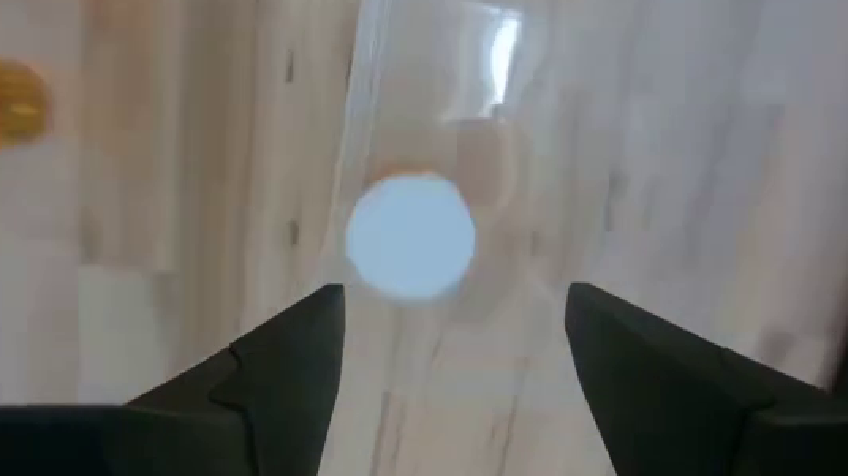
(1) What's the left-right separation from the fingertips to the sixth bottle @ <412, 236> in cm?
Solution: left 1.0 cm
(2) how far forward must the claw go to be level with the sixth bottle @ <412, 236>
(in cm)
Solution: about 7.0 cm
